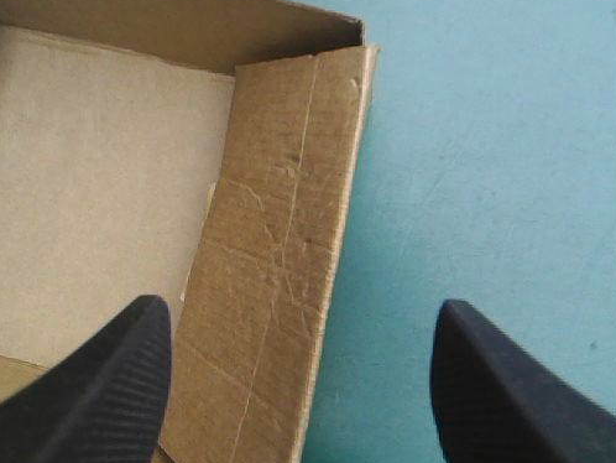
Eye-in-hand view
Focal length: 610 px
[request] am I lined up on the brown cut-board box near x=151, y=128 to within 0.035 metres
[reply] nope
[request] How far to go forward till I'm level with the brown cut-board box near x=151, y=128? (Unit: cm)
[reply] 20.6
